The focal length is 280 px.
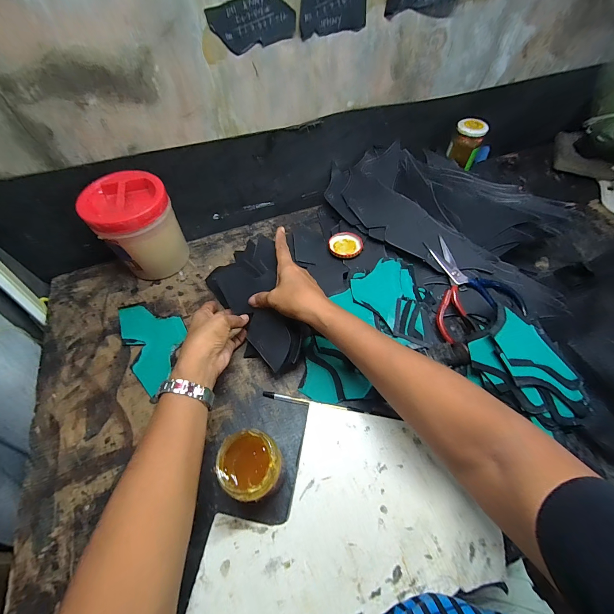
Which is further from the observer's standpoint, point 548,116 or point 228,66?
point 548,116

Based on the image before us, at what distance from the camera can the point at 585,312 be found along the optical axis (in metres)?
0.408

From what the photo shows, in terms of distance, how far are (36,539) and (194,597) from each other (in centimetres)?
19.5

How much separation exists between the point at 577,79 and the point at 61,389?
107.8 cm

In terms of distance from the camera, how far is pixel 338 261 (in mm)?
502

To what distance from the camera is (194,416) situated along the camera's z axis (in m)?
0.293

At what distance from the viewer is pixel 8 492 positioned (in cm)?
41.3

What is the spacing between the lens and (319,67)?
0.465 m

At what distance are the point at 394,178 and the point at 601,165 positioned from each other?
0.513 metres

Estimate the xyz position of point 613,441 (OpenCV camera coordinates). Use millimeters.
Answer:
(369, 162, 343)

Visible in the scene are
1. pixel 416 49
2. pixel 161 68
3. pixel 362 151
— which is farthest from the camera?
pixel 362 151

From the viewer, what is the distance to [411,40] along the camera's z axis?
47.9cm

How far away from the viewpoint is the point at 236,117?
0.485 m

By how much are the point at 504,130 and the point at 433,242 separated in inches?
17.78

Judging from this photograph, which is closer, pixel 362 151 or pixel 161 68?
pixel 161 68

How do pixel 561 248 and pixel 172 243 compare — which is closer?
pixel 172 243

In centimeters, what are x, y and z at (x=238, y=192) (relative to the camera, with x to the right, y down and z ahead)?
(-14.1, -23.5, 58.4)

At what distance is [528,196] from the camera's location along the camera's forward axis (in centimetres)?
47.7

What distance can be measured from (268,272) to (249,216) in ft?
0.912

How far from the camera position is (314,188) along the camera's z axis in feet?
2.051

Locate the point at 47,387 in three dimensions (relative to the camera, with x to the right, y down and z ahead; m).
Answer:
(-0.375, 0.116, 0.411)

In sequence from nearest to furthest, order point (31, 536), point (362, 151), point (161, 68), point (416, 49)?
point (31, 536)
point (161, 68)
point (416, 49)
point (362, 151)

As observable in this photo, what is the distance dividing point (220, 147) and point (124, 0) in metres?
0.197
